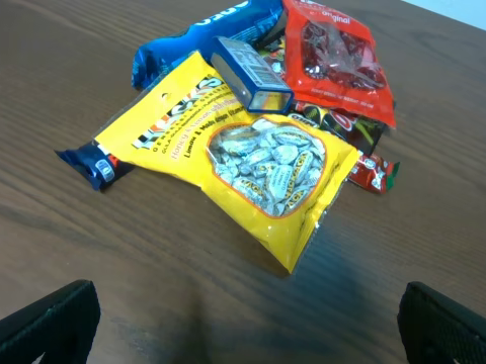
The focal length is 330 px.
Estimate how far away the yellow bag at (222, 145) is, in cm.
23.9
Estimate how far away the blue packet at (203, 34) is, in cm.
28.1
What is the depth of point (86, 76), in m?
0.289
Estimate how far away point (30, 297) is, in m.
0.181
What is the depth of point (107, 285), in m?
0.192
